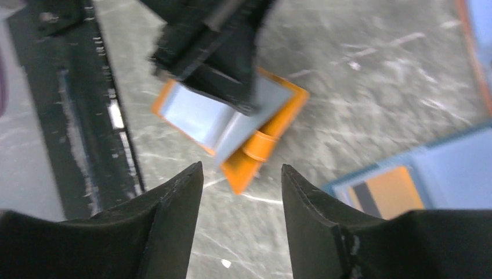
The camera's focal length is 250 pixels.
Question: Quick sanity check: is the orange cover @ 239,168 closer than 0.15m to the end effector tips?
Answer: Yep.

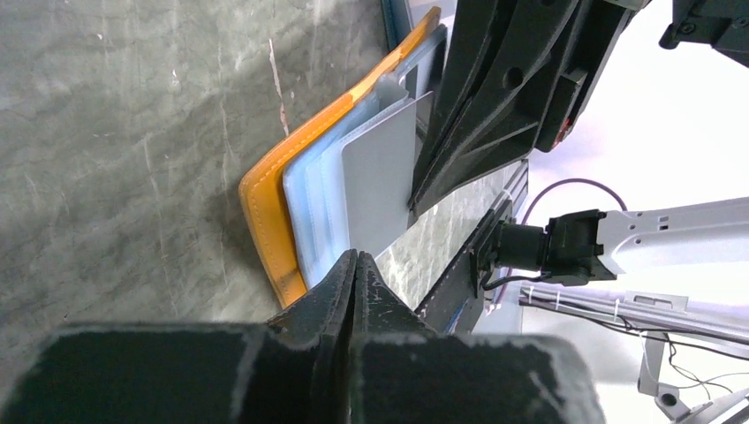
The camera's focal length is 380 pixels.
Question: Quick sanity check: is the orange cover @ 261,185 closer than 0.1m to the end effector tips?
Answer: Yep.

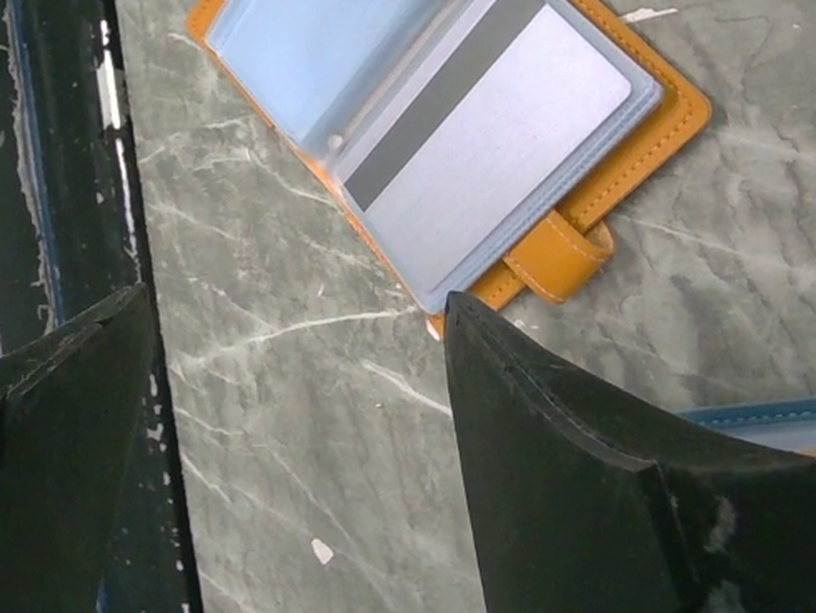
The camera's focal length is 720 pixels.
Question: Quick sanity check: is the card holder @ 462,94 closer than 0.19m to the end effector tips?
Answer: Yep.

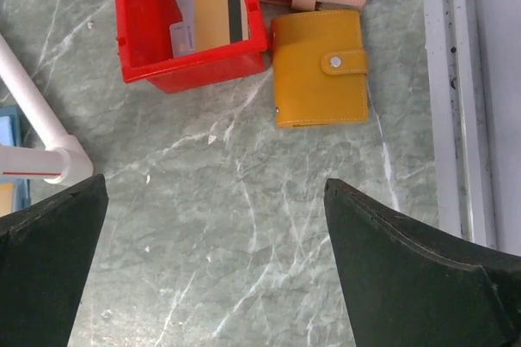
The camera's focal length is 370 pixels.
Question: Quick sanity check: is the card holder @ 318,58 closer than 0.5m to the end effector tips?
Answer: Yep.

